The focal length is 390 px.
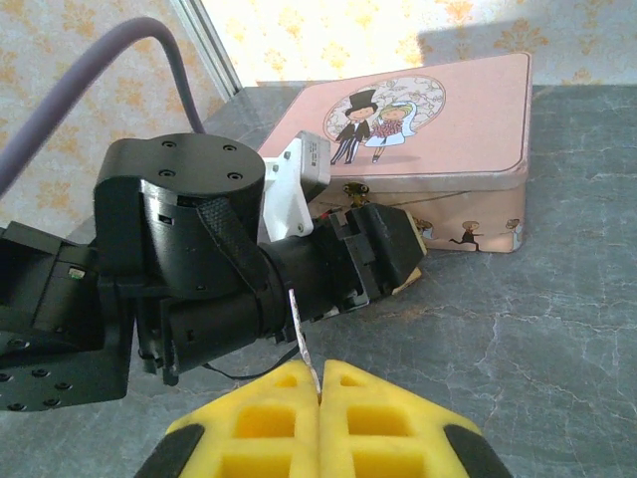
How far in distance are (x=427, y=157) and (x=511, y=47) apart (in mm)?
298

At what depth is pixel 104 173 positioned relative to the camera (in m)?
0.155

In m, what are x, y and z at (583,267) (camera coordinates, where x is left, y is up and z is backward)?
(-0.193, -0.023, -0.285)

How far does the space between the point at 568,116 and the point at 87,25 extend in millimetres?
707

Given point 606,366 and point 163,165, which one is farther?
point 606,366

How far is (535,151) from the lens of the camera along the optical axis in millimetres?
384

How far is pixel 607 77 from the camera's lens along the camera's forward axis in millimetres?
442

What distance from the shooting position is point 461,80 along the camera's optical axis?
35.7 centimetres

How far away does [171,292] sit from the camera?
0.183 m

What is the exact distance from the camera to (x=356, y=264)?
23.4 cm

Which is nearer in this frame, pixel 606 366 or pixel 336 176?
pixel 606 366

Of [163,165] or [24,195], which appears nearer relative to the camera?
[163,165]

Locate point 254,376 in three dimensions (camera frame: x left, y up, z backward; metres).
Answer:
(0.055, -0.114, -0.313)

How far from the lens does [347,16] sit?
578 mm

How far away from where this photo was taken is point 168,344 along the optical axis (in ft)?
0.646

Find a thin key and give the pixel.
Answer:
(299,331)

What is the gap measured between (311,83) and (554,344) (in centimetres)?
58.6

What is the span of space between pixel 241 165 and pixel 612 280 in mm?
267
